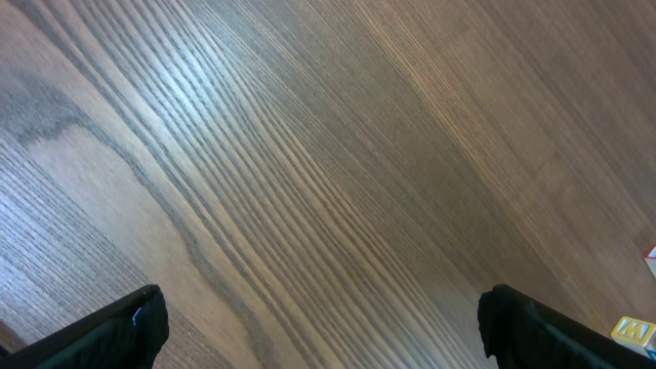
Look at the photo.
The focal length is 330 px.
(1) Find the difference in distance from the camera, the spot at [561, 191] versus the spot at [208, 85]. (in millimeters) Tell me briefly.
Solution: 97 millimeters behind.
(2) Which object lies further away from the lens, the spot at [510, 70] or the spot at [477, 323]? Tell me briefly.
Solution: The spot at [510, 70], by depth.
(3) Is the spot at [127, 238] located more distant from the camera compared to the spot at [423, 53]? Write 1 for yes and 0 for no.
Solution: 0
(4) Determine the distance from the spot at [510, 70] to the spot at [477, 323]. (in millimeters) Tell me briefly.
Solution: ~262 millimeters
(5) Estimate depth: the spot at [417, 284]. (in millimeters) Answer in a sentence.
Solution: I'd estimate 292 millimeters.
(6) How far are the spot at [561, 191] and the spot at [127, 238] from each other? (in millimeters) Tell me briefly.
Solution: Somewhere around 411 millimeters.
